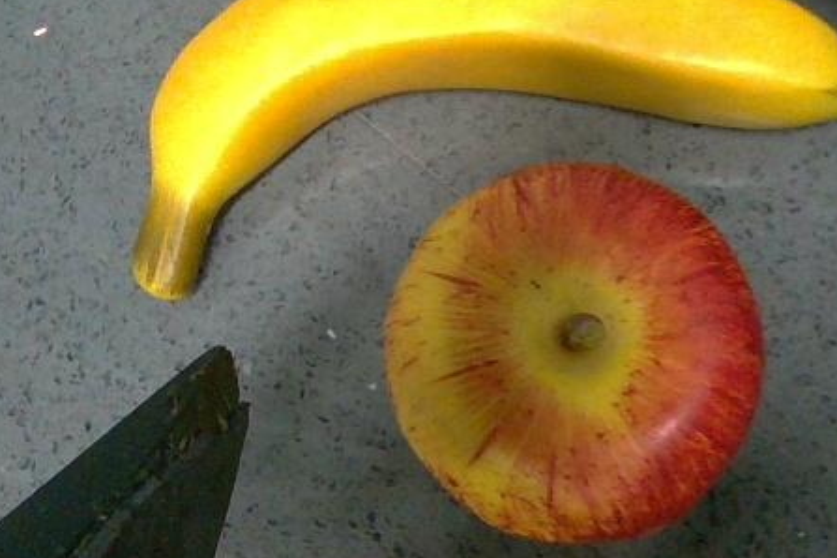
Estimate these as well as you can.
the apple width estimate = 6 cm
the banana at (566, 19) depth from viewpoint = 18 cm
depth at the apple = 12 cm
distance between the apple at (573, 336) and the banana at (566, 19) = 9 cm
